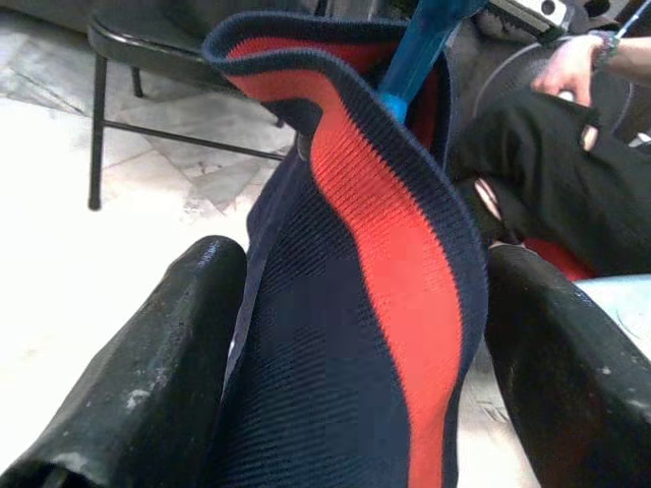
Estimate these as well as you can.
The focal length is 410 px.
The camera sees point (20, 142) at a depth of 859 mm.
The camera sees point (625, 263) at a depth of 528 mm.
The camera sees point (551, 366) at a depth of 67 mm.
The camera sees point (645, 399) at a depth of 54 mm.
The camera sees point (234, 462) at a depth of 73 mm.
The camera sees point (304, 333) at a depth of 78 mm.
The range from the camera to point (25, 210) is 785 mm.
The distance separating point (625, 263) and point (25, 210) is roughly 1019 mm.
